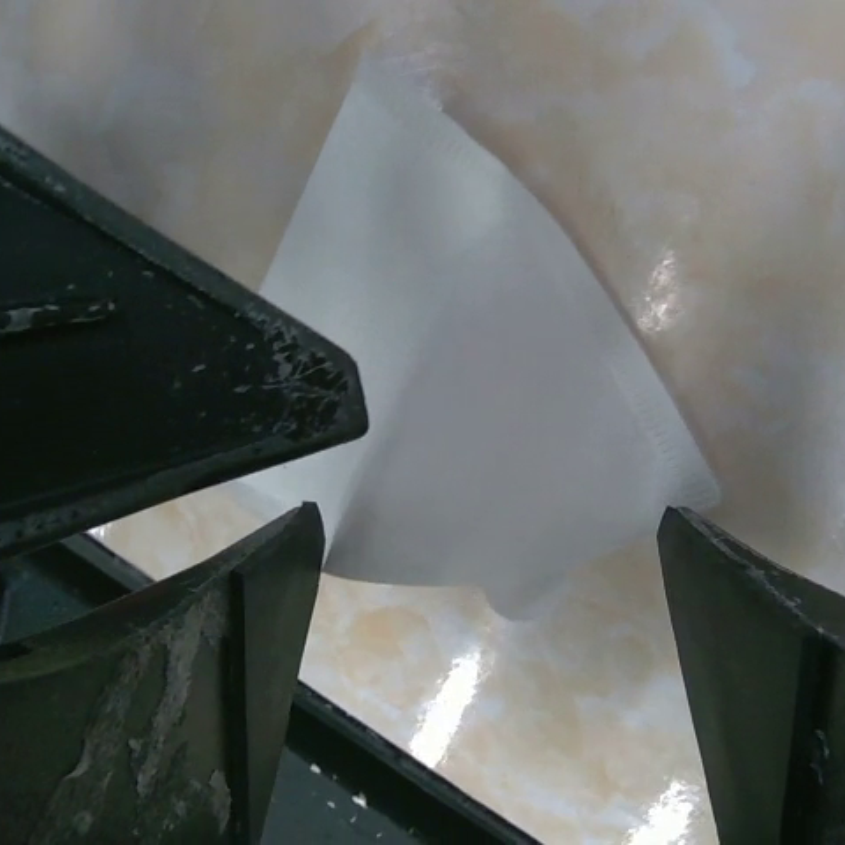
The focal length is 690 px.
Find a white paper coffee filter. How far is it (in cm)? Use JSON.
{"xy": [530, 448], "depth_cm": 15.8}
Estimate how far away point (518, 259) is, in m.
0.15
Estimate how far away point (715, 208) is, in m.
0.14
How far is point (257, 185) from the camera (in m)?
0.17
